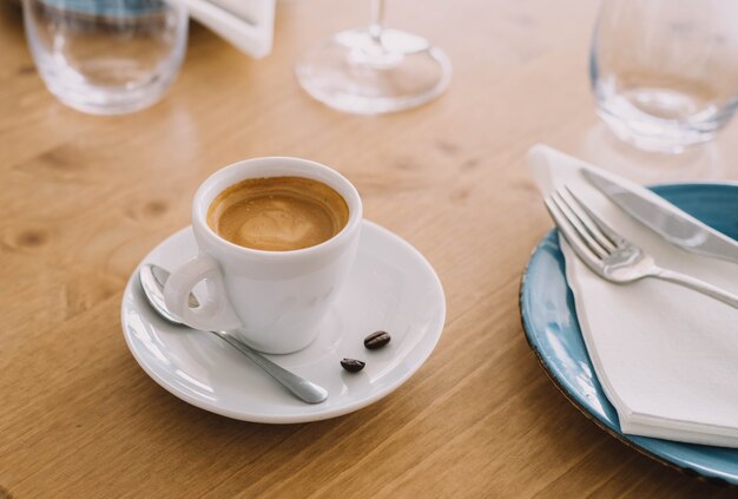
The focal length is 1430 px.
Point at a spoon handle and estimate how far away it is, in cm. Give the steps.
Pixel: (278, 372)
Opposite edges: (210, 332), (323, 400)
Span in the image = sqrt((323 - 210)**2 + (400 - 332)**2) = 132 px
Physical span ~ 4.8 cm
Distance = focal length * physical span / span in the image = 1430 * 4.8 / 132 = 52.0 cm
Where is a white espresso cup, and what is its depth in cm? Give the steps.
Pixel: (263, 275)
Opposite edges: (206, 329), (343, 178)
Span in the image = sqrt((343 - 206)**2 + (329 - 178)**2) = 204 px
Physical span ~ 7.5 cm
Distance = focal length * physical span / span in the image = 1430 * 7.5 / 204 = 52.6 cm
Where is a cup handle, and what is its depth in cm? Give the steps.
Pixel: (208, 306)
Opposite edges: (179, 267), (225, 330)
Span in the image = sqrt((225 - 179)**2 + (330 - 267)**2) = 78 px
Physical span ~ 2.9 cm
Distance = focal length * physical span / span in the image = 1430 * 2.9 / 78 = 53.2 cm
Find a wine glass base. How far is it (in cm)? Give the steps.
Pixel: (374, 72)
Opposite edges: (296, 72), (450, 71)
Span in the image = sqrt((450 - 296)**2 + (72 - 71)**2) = 154 px
Physical span ~ 8.3 cm
Distance = focal length * physical span / span in the image = 1430 * 8.3 / 154 = 77.1 cm
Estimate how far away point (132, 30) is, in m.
0.739
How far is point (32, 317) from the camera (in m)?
0.575
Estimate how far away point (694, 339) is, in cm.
56.0
